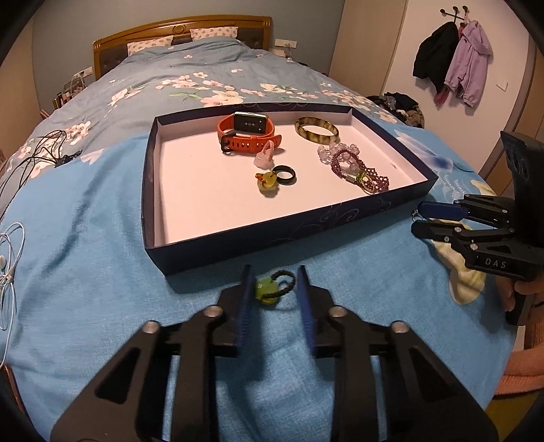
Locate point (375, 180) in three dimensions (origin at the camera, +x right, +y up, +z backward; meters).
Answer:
(0.114, 0.044, -0.214)

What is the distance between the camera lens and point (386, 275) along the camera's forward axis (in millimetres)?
141

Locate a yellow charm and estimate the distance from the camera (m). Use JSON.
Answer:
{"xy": [268, 181], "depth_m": 0.173}

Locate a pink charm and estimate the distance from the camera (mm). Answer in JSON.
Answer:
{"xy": [265, 157], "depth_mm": 196}

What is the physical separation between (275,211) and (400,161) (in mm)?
206

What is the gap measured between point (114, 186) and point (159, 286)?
12.1 centimetres

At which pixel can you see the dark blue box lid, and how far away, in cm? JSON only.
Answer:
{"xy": [237, 243], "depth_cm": 12.4}

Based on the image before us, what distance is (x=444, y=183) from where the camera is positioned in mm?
253

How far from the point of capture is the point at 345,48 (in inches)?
67.19

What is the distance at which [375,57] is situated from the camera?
4.671 feet

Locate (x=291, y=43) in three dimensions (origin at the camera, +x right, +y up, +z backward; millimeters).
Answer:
(191, 1956, -1714)

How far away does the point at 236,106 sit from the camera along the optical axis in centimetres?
23.5

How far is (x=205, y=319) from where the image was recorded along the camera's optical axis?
7.5 centimetres

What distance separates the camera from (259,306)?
4.63 inches

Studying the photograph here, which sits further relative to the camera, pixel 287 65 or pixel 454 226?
pixel 287 65

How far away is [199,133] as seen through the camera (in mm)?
232

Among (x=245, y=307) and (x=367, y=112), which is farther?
(x=367, y=112)

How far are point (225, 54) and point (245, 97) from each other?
3.828 ft

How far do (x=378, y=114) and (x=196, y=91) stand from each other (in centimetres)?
67.0

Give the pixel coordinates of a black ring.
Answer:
(284, 174)

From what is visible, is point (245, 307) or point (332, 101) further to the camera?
point (332, 101)

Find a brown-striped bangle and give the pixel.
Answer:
(317, 129)

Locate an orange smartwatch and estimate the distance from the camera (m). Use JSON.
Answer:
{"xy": [246, 131], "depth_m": 0.242}
